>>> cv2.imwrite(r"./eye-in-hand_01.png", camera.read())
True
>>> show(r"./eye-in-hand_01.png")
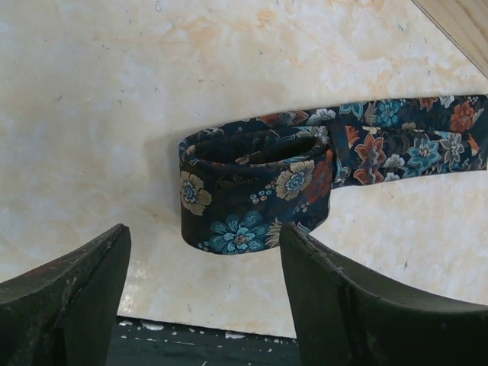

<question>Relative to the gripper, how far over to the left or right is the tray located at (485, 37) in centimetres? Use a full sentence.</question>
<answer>The sideways correction needed to align the end effector with the tray located at (485, 37) is 24.4 centimetres right.</answer>
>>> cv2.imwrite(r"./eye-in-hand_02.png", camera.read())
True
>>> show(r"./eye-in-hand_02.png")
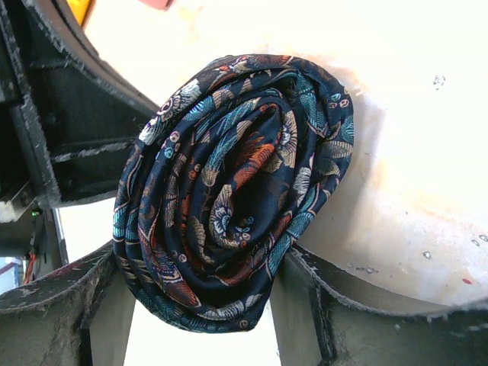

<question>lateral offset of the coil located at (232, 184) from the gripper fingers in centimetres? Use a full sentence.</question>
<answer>With respect to the gripper tips, the lateral displacement of the coil located at (232, 184) is 1.0 centimetres right.</answer>
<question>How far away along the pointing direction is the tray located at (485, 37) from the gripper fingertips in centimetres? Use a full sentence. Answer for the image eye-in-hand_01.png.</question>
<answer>The along-axis distance from the fingertips to the tray located at (485, 37) works out to 20.4 centimetres.</answer>
